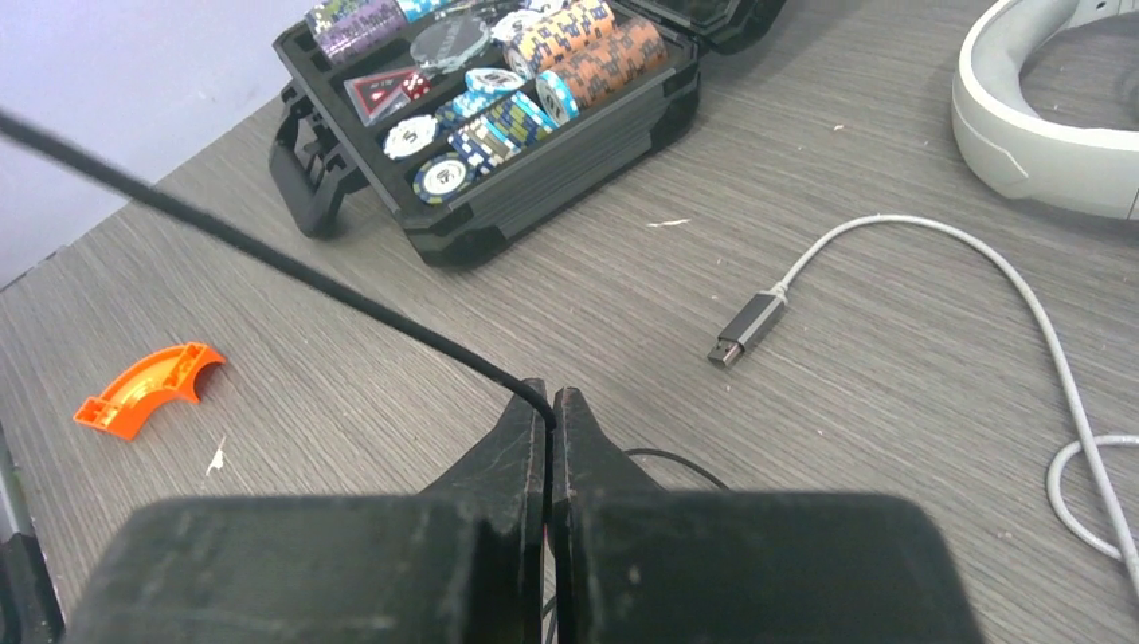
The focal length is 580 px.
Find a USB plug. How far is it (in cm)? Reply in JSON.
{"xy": [752, 322], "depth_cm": 28.1}
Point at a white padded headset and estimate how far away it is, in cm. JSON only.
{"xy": [1065, 167], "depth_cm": 24.9}
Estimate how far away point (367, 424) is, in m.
0.32
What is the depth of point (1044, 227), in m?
0.28
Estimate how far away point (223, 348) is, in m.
0.38
